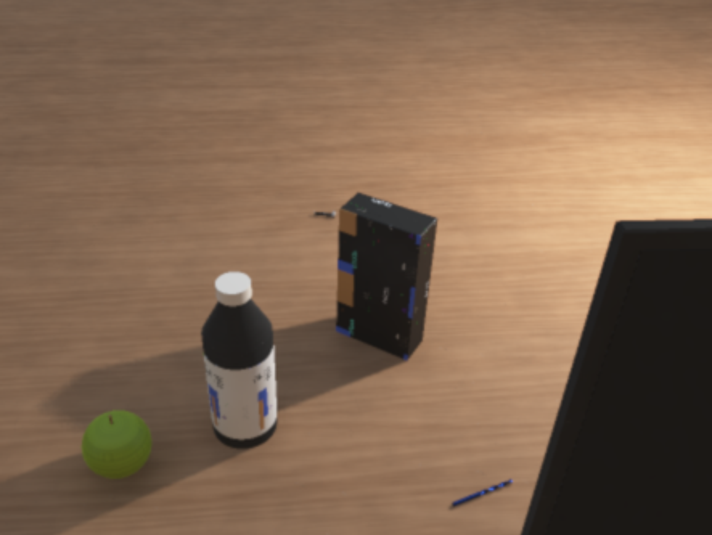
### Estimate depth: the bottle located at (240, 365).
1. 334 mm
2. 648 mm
2. 648 mm

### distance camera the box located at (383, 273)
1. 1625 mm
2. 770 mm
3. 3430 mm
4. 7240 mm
2. 770 mm

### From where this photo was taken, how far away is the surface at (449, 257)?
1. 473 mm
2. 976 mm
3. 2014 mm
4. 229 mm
2. 976 mm

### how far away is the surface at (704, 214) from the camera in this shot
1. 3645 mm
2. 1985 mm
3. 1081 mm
3. 1081 mm

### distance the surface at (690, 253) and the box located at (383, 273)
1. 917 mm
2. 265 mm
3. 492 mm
3. 492 mm

